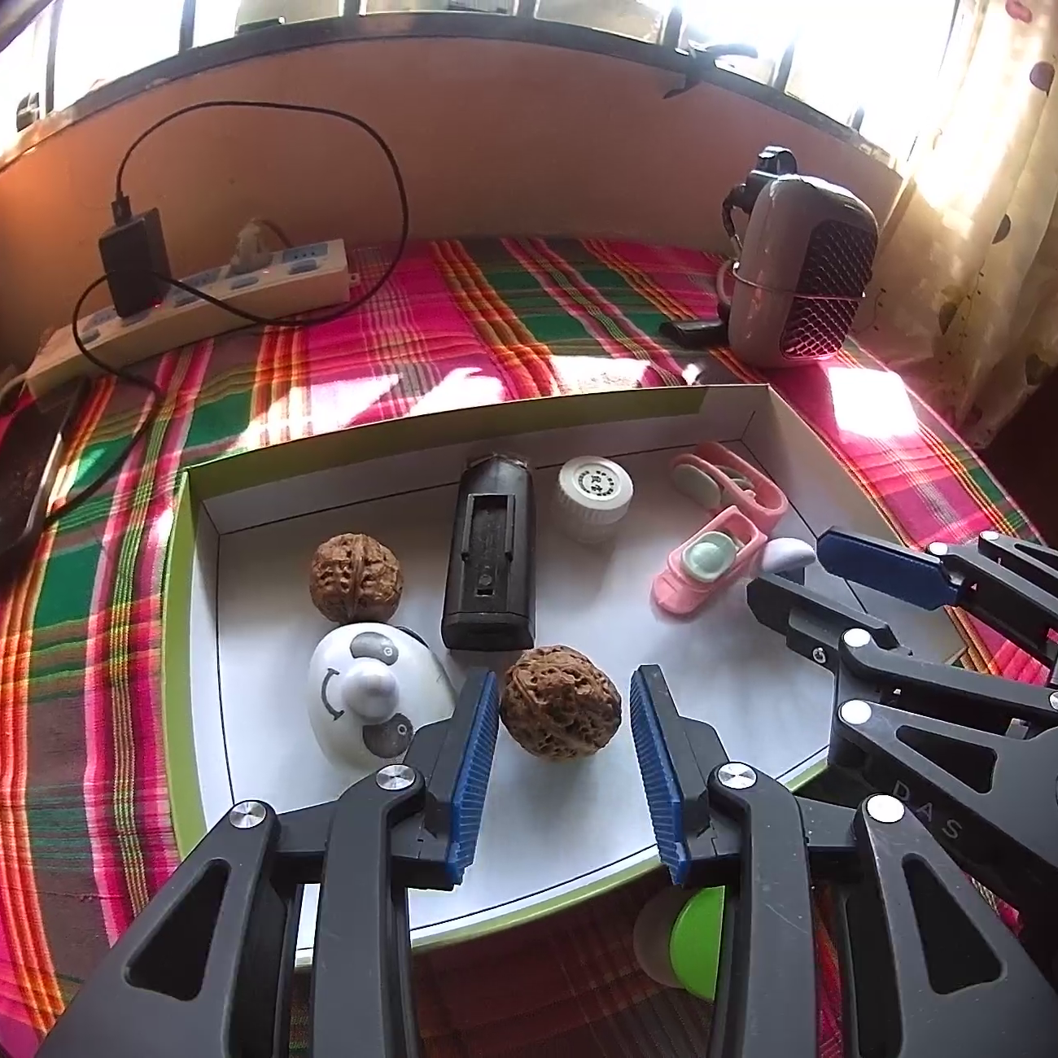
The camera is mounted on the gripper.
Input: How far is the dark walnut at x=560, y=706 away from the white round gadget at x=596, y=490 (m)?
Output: 0.081 meters
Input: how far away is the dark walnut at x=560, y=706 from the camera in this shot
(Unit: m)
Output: 0.116 meters
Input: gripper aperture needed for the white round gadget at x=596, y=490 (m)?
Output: 0.025 meters
